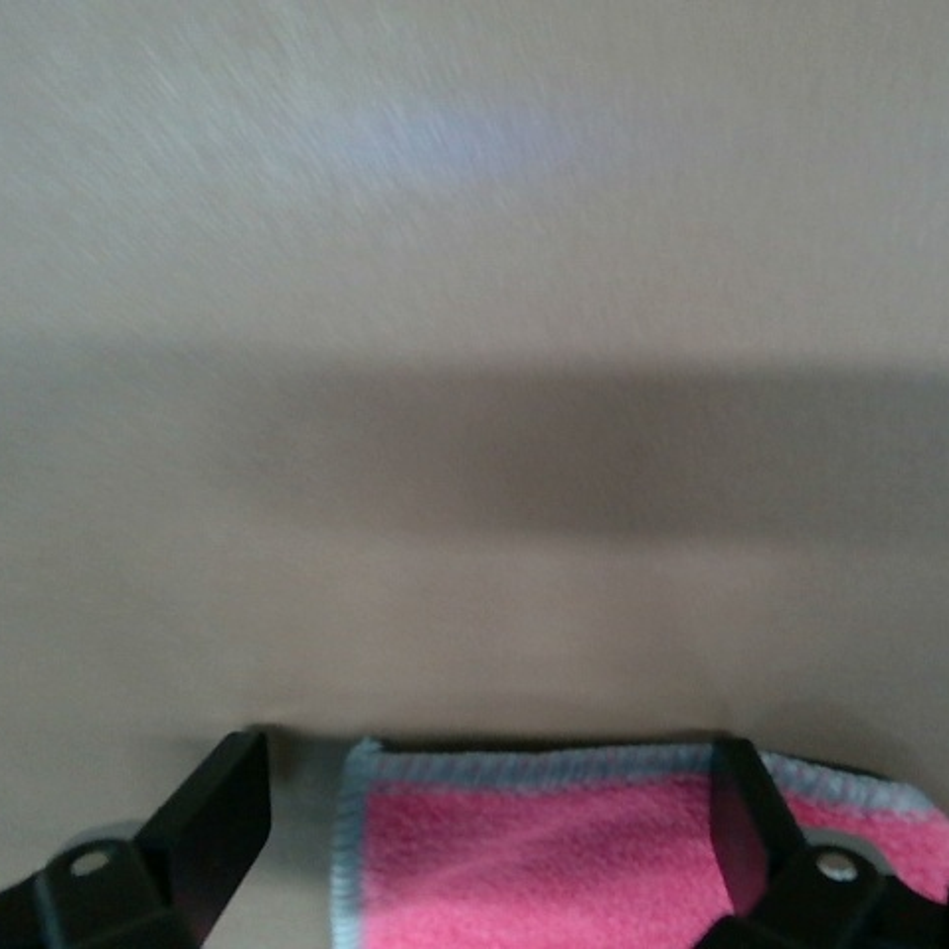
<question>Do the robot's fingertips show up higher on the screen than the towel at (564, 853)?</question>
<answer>Yes.</answer>
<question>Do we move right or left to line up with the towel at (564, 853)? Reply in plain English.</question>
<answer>To center on the towel at (564, 853), the arm must translate right.</answer>
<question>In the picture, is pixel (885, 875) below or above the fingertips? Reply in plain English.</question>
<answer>Pixel (885, 875) appears below the fingertips in the picture.</answer>
